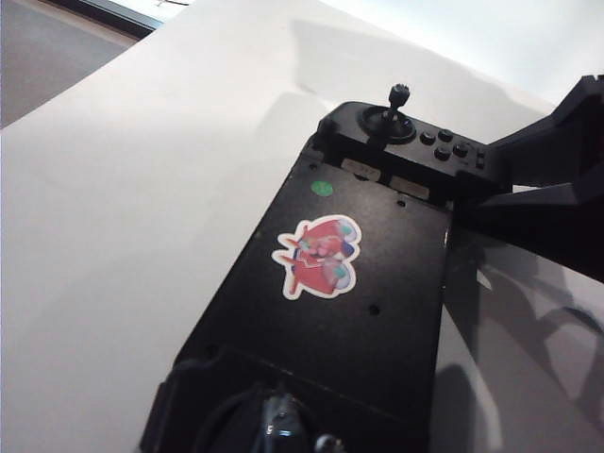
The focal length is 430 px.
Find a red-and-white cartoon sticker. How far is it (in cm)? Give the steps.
Location: (320, 257)
Opposite edges: (272, 258), (358, 256)
Span in the image = sqrt((358 - 272)^2 + (258 - 256)^2) = 86 px
Physical span ≈ 3.5 cm
Depth = focal length * physical span / span in the image = 430 * 3.5 / 86 = 17.5 cm
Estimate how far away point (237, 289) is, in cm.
14.9
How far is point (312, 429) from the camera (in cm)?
11.2
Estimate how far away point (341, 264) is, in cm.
16.8
